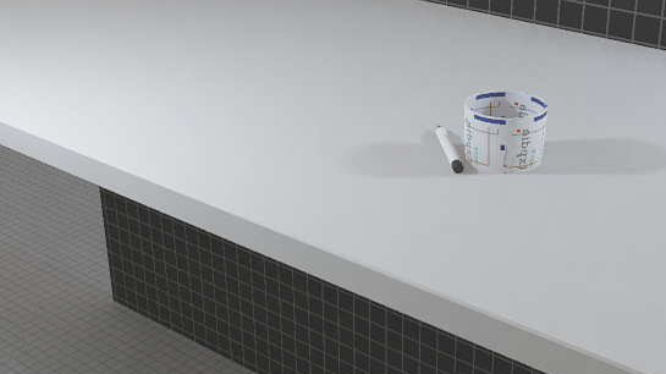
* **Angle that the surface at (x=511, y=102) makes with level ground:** 89 degrees
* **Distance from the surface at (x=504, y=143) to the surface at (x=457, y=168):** 5 centimetres
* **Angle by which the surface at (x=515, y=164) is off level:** 85 degrees
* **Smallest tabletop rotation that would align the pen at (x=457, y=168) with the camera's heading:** 4 degrees
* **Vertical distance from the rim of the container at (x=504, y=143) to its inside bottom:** 5 centimetres
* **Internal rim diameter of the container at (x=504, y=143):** 7 centimetres
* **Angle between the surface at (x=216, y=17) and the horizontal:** 0 degrees
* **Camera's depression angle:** 24 degrees
